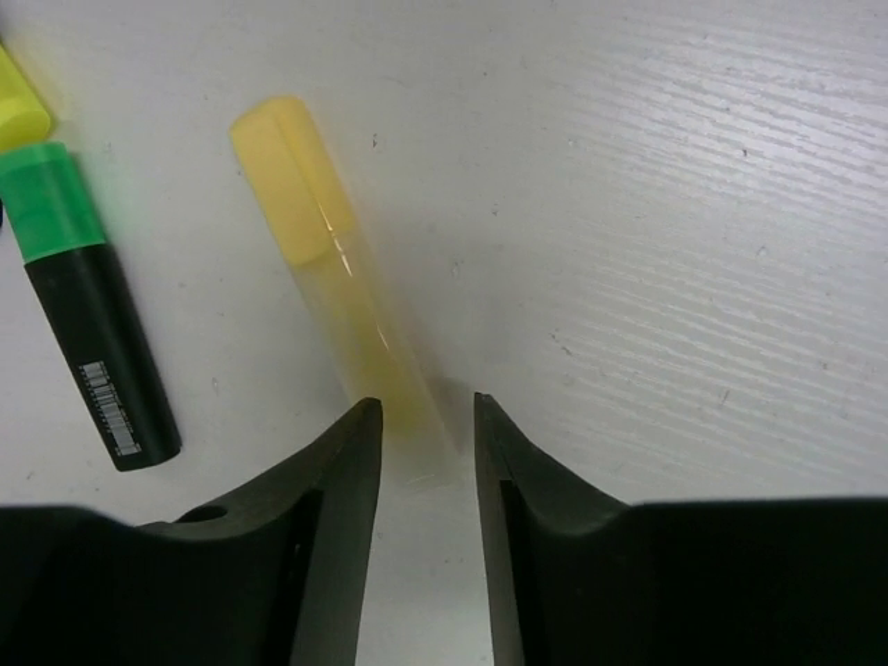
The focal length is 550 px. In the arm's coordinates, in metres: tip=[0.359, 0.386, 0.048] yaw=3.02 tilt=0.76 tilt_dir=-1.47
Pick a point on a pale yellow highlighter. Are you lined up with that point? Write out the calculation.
Pale yellow highlighter: pixel (287, 167)
Where the gripper would land if lowered vertically: (440, 394)
Offset right in the picture ≈ -0.038 m
Offset up in the picture ≈ 0.066 m
Picture right, in the arm's axes = (cos(yaw), sin(yaw)) = (cos(3.02), sin(3.02)) = (-0.993, 0.121)
Picture up, in the arm's axes = (-sin(yaw), cos(yaw)) = (-0.121, -0.993)
Move = offset right × picture right + offset up × picture up = -0.038 × (-0.993, 0.121) + 0.066 × (-0.121, -0.993) = (0.030, -0.070) m
Target = tip + move = (0.359, 0.386) + (0.030, -0.070) = (0.389, 0.316) m
Distance to move = √(0.030² + (-0.070)²) = 0.076 m
Lined up (within 0.02 m)? 0.076 ≥ 0.02, so no
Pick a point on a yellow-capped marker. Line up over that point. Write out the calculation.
Yellow-capped marker: pixel (25, 124)
Where the gripper would land if lowered vertically: (440, 394)
Offset right in the picture ≈ -0.121 m
Offset up in the picture ≈ 0.082 m
Picture right, in the arm's axes = (cos(yaw), sin(yaw)) = (cos(3.02), sin(3.02)) = (-0.993, 0.121)
Picture up, in the arm's axes = (-sin(yaw), cos(yaw)) = (-0.121, -0.993)
Move = offset right × picture right + offset up × picture up = -0.121 × (-0.993, 0.121) + 0.082 × (-0.121, -0.993) = (0.110, -0.096) m
Target = tip + move = (0.359, 0.386) + (0.110, -0.096) = (0.469, 0.290) m
Distance to move = √(0.110² + (-0.096)²) = 0.146 m
Lined up to begin with (within 0.02 m)? 0.146 ≥ 0.02, so no
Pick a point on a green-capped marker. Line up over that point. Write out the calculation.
Green-capped marker: pixel (72, 267)
Where the gripper would land if lowered vertically: (440, 394)
Offset right in the picture ≈ -0.108 m
Offset up in the picture ≈ 0.039 m
Picture right, in the arm's axes = (cos(yaw), sin(yaw)) = (cos(3.02), sin(3.02)) = (-0.993, 0.121)
Picture up, in the arm's axes = (-sin(yaw), cos(yaw)) = (-0.121, -0.993)
Move = offset right × picture right + offset up × picture up = -0.108 × (-0.993, 0.121) + 0.039 × (-0.121, -0.993) = (0.103, -0.052) m
Target = tip + move = (0.359, 0.386) + (0.103, -0.052) = (0.462, 0.334) m
Distance to move = √(0.103² + (-0.052)²) = 0.115 m
Lined up to begin with (within 0.02 m)? 0.115 ≥ 0.02, so no
